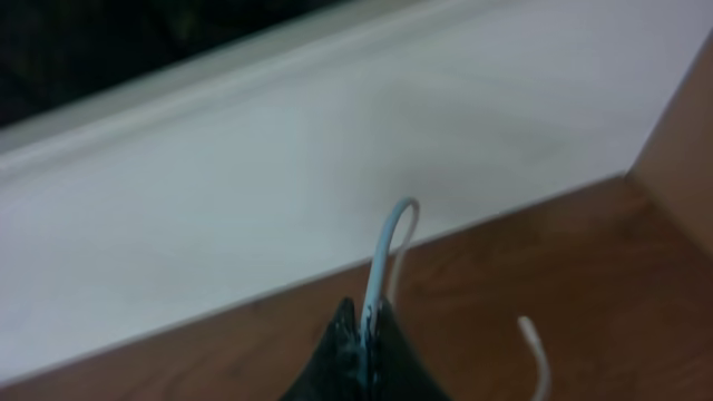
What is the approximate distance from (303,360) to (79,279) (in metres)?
0.320

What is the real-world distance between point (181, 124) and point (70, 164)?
4.52 inches

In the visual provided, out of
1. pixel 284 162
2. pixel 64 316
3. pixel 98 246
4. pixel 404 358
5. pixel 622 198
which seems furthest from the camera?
pixel 622 198

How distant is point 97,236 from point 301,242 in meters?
0.248

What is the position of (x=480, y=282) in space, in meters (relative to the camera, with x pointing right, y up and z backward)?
(0.192, -0.126, -0.544)

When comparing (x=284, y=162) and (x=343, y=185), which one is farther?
(x=343, y=185)

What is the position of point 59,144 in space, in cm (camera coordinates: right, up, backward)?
(-27.4, 5.1, -33.4)

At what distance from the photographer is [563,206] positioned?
1.928 feet

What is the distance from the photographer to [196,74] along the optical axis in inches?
13.50

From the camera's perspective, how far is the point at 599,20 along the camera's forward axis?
0.365 metres

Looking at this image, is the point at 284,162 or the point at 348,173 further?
the point at 348,173

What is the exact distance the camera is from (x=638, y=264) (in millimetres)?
508

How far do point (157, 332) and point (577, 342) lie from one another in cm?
64.4

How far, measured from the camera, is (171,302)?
558 mm

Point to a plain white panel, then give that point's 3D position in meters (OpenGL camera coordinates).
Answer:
(277,167), at (-0.085, 0.035, -0.409)

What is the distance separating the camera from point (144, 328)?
59.5 centimetres

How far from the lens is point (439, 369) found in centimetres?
48.5

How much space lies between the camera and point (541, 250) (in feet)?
1.813
